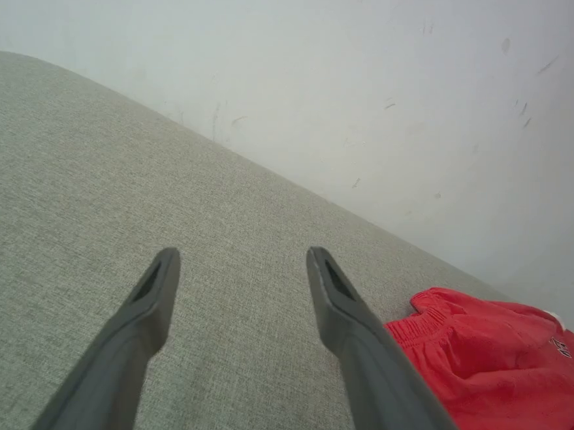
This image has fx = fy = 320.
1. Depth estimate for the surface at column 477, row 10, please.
41.2 centimetres
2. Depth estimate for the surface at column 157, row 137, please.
33.9 centimetres
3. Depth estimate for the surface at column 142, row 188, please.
25.2 centimetres
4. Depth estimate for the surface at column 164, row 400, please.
15.0 centimetres
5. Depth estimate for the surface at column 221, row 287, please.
21.2 centimetres
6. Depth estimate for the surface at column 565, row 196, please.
52.1 centimetres
